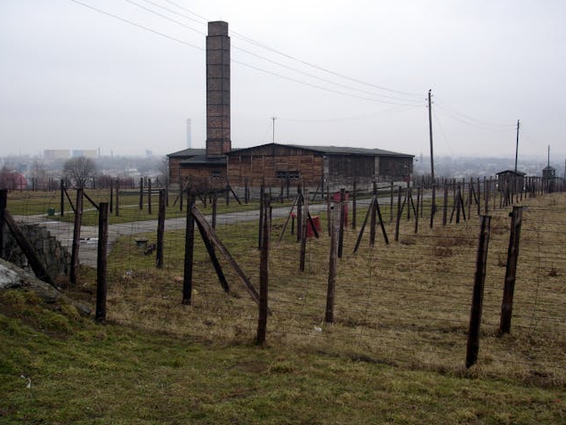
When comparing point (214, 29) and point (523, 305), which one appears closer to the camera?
point (523, 305)

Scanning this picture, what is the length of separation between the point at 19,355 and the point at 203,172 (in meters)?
40.2

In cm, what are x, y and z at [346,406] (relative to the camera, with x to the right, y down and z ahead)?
(65, 199, 553)

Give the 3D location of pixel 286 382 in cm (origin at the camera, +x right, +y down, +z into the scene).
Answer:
(4, 195, 618)

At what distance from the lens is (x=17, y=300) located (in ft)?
24.2

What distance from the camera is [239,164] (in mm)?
43445

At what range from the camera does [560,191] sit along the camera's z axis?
65.5 m

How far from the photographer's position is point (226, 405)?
5.46 m

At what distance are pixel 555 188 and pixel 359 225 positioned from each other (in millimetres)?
48392

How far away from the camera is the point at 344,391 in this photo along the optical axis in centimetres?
594

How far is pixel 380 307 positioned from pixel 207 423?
18.6 ft

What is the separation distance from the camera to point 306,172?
137 ft

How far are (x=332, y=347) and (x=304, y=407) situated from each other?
2139mm

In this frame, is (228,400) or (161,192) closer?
(228,400)

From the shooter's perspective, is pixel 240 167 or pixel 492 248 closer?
pixel 492 248

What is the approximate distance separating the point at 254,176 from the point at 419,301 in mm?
32818

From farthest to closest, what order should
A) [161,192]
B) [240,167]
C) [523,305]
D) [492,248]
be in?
[240,167]
[492,248]
[161,192]
[523,305]

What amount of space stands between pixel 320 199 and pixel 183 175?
13047 mm

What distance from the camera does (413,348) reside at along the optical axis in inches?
302

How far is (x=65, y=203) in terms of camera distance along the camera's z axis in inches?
1236

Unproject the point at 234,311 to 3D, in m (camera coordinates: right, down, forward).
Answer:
(-0.87, 1.76, 9.67)

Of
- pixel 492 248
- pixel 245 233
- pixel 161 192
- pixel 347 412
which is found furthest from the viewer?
pixel 245 233

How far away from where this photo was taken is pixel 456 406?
5560 millimetres
